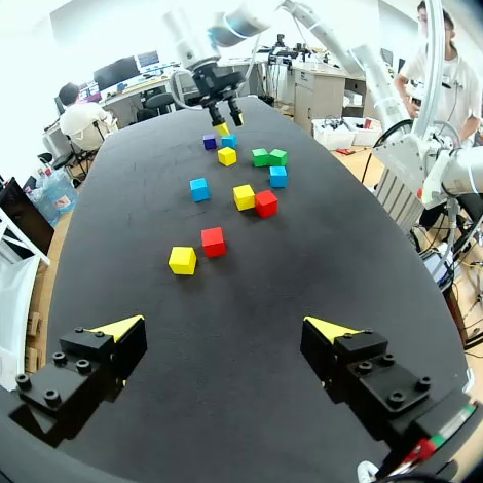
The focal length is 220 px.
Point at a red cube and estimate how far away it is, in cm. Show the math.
Position in the image: (211, 236)
Edge pixels: (210, 228), (216, 256)
Size in pixels = √((216 − 210)² + (256 − 228)²) = 29 px
Actual size ≈ 4.3 cm
Distance = focal length × actual size ÷ size in pixels = 220 × 4.3 ÷ 29 = 32.6 cm
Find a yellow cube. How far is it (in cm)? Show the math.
Position in the image: (184, 257)
Edge pixels: (169, 261), (195, 261)
Size in pixels = 195 − 169 = 26 px
Actual size ≈ 3.8 cm
Distance = focal length × actual size ÷ size in pixels = 220 × 3.8 ÷ 26 = 32.2 cm
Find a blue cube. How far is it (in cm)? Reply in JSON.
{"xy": [197, 185], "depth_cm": 39.6}
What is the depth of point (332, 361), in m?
0.07
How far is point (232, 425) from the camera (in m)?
0.18
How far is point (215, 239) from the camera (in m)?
0.31
